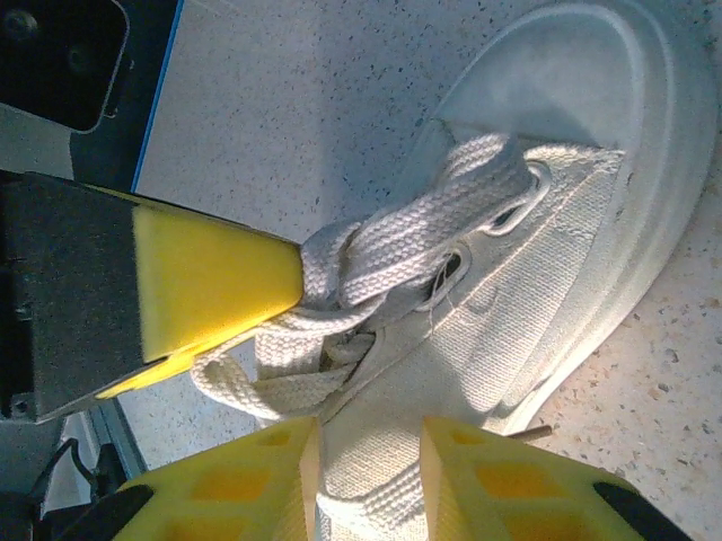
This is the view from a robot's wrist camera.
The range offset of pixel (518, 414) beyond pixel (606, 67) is 2.2 centimeters.
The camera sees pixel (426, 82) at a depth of 22.9 centimeters.
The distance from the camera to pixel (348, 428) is 12.7 centimeters.
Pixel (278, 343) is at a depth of 11.8 centimeters.
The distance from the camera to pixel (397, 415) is 12.6 centimeters.
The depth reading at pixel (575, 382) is 15.7 centimeters.
